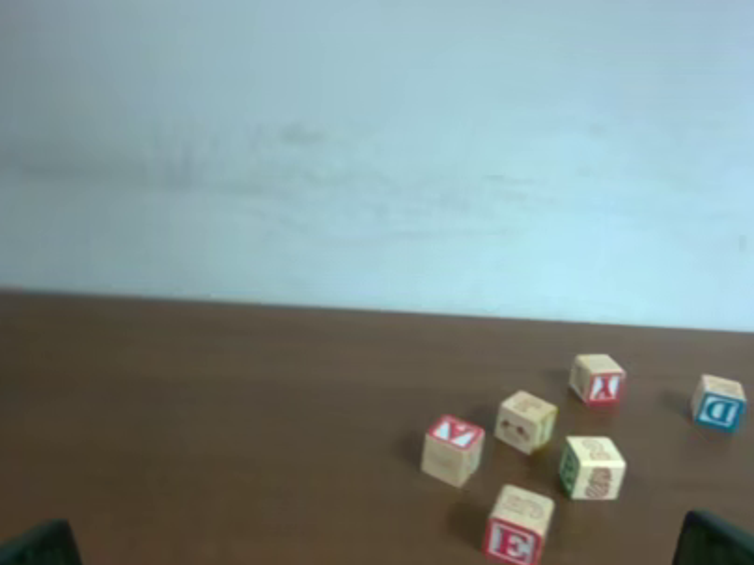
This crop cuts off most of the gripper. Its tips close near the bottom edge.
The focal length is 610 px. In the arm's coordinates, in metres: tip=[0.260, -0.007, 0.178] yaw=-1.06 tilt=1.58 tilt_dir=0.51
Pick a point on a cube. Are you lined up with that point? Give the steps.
Cube: pixel (519, 519)
Going straight down, the gripper lands: below the picture
Offset right in the picture: about 0.088 m
Offset up in the picture: about 0.182 m
Picture right, in the arm's axes = (cos(yaw), sin(yaw)) = (cos(-1.06), sin(-1.06)) = (0.489, -0.872)
Picture up, in the arm's axes = (-sin(yaw), cos(yaw)) = (0.872, 0.489)
Move = offset right * picture right + offset up * picture up = 0.088 * (0.489, -0.872) + 0.182 * (0.872, 0.489) = (0.202, 0.012) m
Goal = tip + move = (0.260, -0.007) + (0.202, 0.012) = (0.462, 0.005) m
Distance to move = sqrt(0.202^2 + 0.012^2) = 0.202 m
Lined up (within 0.02 m)? 0.202 >= 0.02, so no
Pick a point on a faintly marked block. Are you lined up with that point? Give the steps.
Faintly marked block: pixel (452, 444)
Going straight down, the gripper lands: below the picture
Offset right in the picture: about 0.057 m
Offset up in the picture: about 0.245 m
Picture right, in the arm's axes = (cos(yaw), sin(yaw)) = (cos(-1.06), sin(-1.06)) = (0.489, -0.872)
Picture up, in the arm's axes = (-sin(yaw), cos(yaw)) = (0.872, 0.489)
Move = offset right * picture right + offset up * picture up = 0.057 * (0.489, -0.872) + 0.245 * (0.872, 0.489) = (0.242, 0.070) m
Goal = tip + move = (0.260, -0.007) + (0.242, 0.070) = (0.502, 0.063) m
Distance to move = sqrt(0.242^2 + 0.070^2) = 0.252 m
Lined up (within 0.02 m)? 0.252 >= 0.02, so no
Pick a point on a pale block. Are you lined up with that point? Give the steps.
Pale block: pixel (527, 414)
Going straight down, the gripper lands: below the picture
Offset right in the picture: about 0.114 m
Offset up in the picture: about 0.286 m
Picture right, in the arm's axes = (cos(yaw), sin(yaw)) = (cos(-1.06), sin(-1.06)) = (0.489, -0.872)
Picture up, in the arm's axes = (-sin(yaw), cos(yaw)) = (0.872, 0.489)
Move = offset right * picture right + offset up * picture up = 0.114 * (0.489, -0.872) + 0.286 * (0.872, 0.489) = (0.305, 0.040) m
Goal = tip + move = (0.260, -0.007) + (0.305, 0.040) = (0.565, 0.033) m
Distance to move = sqrt(0.305^2 + 0.040^2) = 0.308 m
Lined up (within 0.02 m)? 0.308 >= 0.02, so no
